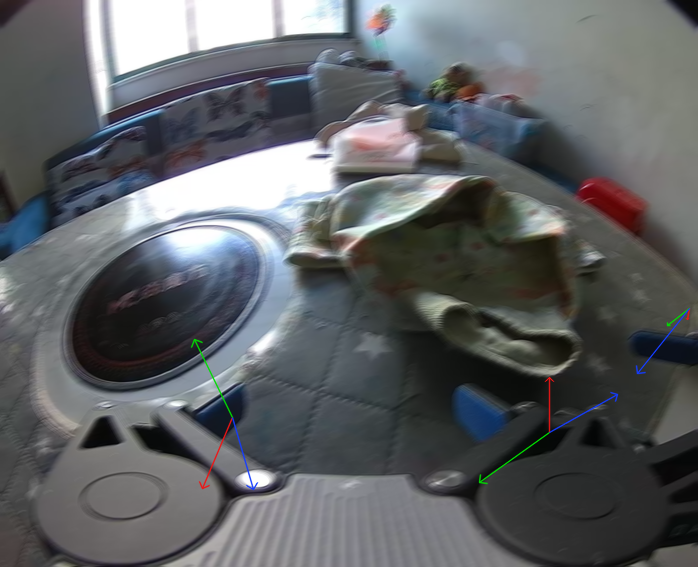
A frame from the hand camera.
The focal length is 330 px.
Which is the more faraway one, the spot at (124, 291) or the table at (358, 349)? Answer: spot at (124, 291)
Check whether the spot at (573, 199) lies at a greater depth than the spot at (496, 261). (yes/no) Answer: Yes
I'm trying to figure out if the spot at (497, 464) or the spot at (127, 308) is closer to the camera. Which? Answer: spot at (497, 464)
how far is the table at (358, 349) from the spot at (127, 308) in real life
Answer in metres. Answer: 0.231
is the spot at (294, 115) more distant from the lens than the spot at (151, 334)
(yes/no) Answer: Yes
